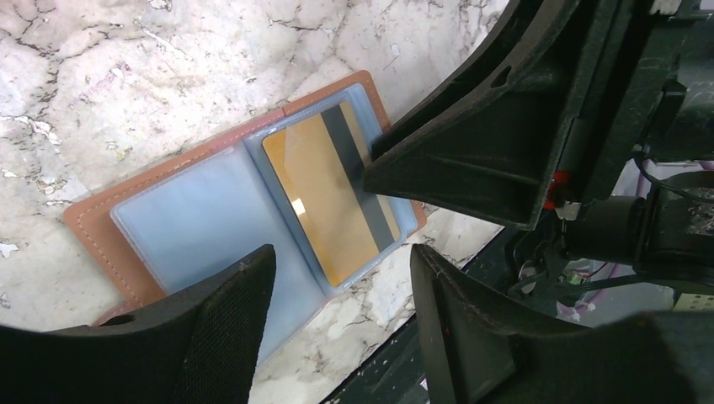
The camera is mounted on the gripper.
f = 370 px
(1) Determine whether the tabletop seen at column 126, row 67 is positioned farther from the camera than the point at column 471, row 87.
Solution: no
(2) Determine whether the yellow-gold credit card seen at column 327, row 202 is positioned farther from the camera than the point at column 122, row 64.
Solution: yes
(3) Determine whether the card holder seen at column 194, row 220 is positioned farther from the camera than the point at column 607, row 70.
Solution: yes
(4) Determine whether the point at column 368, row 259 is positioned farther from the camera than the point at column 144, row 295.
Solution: yes
